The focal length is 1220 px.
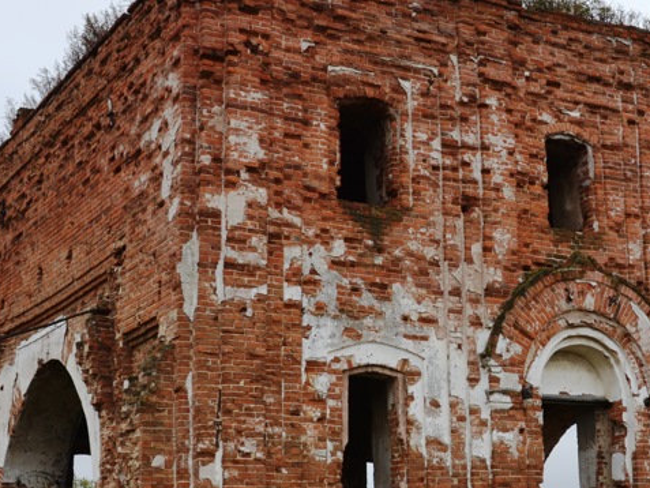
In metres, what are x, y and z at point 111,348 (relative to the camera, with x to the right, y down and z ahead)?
(-2.25, 1.11, 13.13)

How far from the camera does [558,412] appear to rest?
16426 mm

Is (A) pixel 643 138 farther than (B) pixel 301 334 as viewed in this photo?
Yes

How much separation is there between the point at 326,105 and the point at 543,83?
290 centimetres

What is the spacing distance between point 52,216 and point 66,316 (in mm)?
1653

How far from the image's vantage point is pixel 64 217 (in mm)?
15225

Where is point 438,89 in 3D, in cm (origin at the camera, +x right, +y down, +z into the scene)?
(125, -170, 1350)

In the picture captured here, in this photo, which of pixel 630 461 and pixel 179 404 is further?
pixel 630 461

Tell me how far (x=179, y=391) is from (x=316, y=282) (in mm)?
1792

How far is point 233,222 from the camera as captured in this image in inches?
472

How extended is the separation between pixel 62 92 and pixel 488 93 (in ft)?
17.8

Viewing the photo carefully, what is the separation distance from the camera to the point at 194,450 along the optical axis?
1124 cm

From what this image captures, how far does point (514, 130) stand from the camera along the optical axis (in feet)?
45.6

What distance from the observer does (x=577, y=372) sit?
13.8 metres

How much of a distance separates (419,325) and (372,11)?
136 inches

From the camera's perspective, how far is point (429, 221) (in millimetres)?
13049

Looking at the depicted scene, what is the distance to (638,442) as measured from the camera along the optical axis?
13.5 metres

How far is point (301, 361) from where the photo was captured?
469 inches

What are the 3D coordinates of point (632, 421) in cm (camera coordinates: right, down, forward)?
(350, 202, 1362)

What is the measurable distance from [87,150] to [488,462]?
5969 mm
